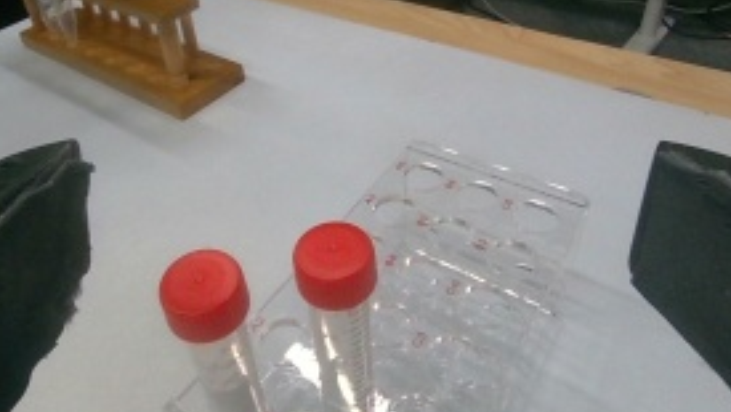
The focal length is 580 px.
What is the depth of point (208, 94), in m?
0.439
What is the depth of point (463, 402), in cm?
16.8
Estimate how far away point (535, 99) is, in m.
0.404
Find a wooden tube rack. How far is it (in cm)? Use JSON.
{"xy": [136, 51], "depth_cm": 49.5}
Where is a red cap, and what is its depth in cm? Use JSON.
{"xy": [333, 253], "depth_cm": 14.4}
